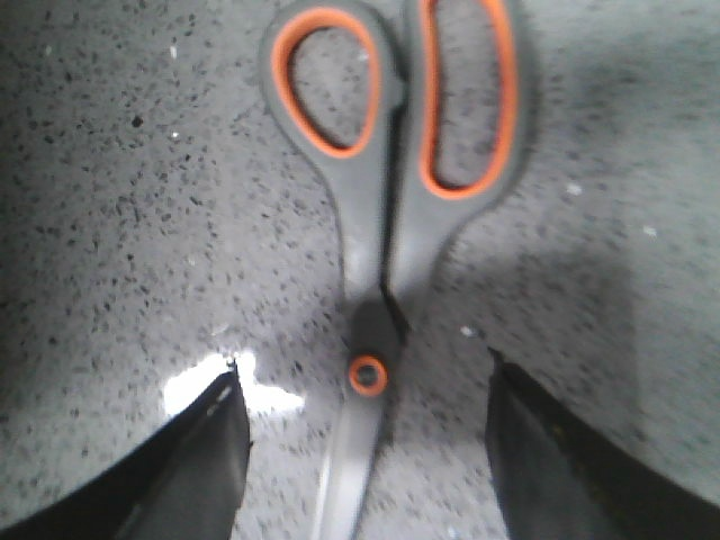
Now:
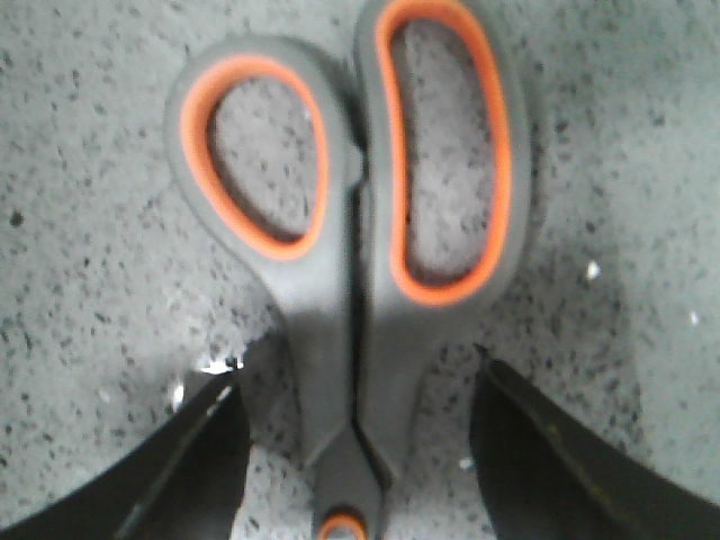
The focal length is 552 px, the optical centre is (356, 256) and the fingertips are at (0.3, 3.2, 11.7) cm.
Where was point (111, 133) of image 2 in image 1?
[215, 62]
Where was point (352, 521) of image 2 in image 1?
[376, 361]
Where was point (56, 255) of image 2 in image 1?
[165, 151]
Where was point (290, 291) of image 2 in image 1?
[342, 183]
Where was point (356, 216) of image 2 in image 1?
[396, 136]
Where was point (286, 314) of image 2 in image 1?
[337, 201]
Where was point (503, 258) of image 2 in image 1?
[504, 169]
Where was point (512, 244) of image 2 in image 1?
[511, 161]
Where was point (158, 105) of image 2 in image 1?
[252, 43]
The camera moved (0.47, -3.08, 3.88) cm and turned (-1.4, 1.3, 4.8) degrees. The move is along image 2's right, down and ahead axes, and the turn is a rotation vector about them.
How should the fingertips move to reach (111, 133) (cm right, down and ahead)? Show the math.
Match in image 1: (215, 62)
Lens distortion: small
Without the rotation = (215, 62) rotated by (1.4, -1.3, -4.8) degrees = (184, 59)
Parallax in y = 59 - 133 = -74 px
Pixels from centre = 59 - 256 = -197 px
Depth = (focal length * move down - pixels from centre * move ahead) / parallax = (552 * (-3.08) - (-197) * 3.88) / (-74) = (-1700.16 - (-764.36)) / (-74) = -935.8 / (-74) = 12.6 cm
Right of the camera = (x - centre x) * depth / focal length = (111 - 356) * 12.6 / 552 = -5.6 cm
Down from the camera = (y - centre y) * depth / focal length = (133 - 256) * 12.6 / 552 = -2.8 cm
From the fingertips = (right, down, depth) - fingertips = (-5.6, -2.8, 12.6) - (0.3, 3.2, 11.7) = (-5.9, -6.0, 0.9) cm
Between the fingers? no
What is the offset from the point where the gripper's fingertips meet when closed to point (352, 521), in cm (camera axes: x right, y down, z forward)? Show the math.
Match in image 1: (376, 361)
Lens distortion: small
Without the rotation = (376, 361) rotated by (1.4, -1.3, -4.8) degrees = (372, 346)
Parallax in y = 346 - 521 = -175 px
Pixels from centre = 346 - 256 = 90 px
Depth = (focal length * move down - pixels from centre * move ahead) / parallax = (552 * (-3.08) - 90 * 3.88) / (-175) = (-1700.16 - 349.2) / (-175) = -2049.36 / (-175) = 11.7 cm
Right of the camera = (x - centre x) * depth / focal length = (352 - 356) * 11.7 / 552 = -0.1 cm
Down from the camera = (y - centre y) * depth / focal length = (521 - 256) * 11.7 / 552 = 5.6 cm
From the fingertips = (right, down, depth) - fingertips = (-0.1, 5.6, 11.7) - (0.3, 3.2, 11.7) = (-0.4, 2.4, 0.0) cm
Between the fingers? no
